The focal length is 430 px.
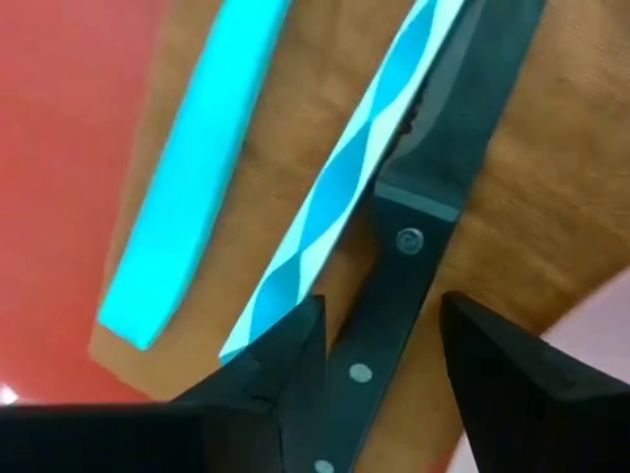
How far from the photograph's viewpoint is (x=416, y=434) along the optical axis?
11.9cm

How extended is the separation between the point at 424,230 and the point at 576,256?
0.03 meters

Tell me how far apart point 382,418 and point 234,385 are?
0.07 meters

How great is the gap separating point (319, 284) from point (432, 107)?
0.05 m

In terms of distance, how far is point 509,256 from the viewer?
0.09 meters

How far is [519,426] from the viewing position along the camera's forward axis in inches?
2.54

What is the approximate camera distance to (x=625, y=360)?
84mm

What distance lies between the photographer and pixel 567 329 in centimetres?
8.7

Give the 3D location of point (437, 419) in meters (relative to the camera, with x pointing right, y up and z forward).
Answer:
(0.034, -0.051, 0.115)

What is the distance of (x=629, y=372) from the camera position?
0.277 feet

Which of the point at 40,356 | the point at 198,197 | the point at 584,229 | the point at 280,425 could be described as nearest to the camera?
the point at 280,425

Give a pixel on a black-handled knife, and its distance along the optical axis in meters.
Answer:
(420, 224), 0.091 meters

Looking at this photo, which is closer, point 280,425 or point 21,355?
point 280,425

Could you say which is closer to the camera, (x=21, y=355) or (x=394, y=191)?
(x=394, y=191)

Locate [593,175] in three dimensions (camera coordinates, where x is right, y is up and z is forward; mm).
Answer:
(53, 12, 77)

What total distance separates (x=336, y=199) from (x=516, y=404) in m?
0.05

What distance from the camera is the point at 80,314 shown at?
15.4 centimetres

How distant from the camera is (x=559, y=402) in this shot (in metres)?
0.05
